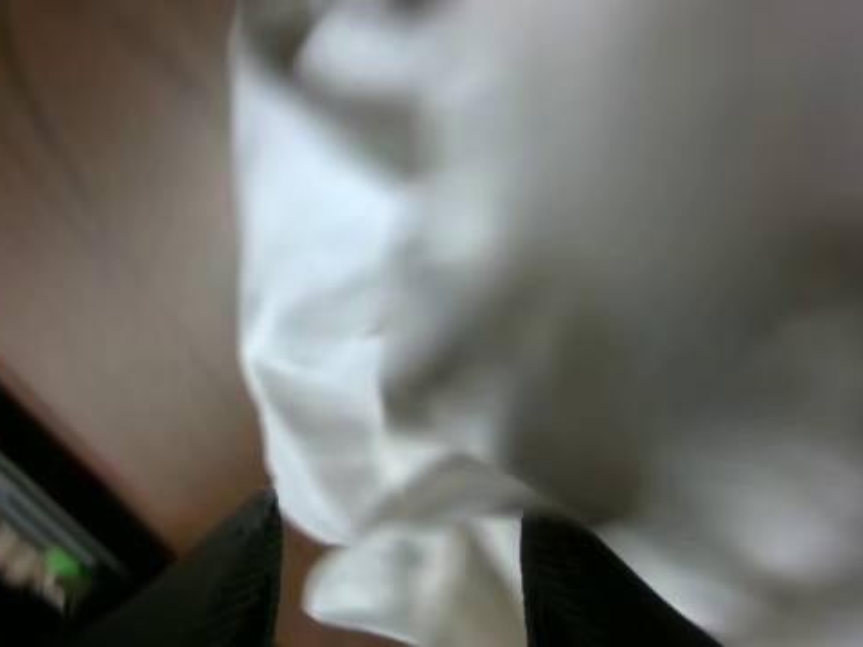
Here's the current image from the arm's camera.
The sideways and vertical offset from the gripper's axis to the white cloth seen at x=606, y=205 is 5 cm right and 4 cm up.
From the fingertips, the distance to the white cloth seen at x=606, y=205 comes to 9 cm.
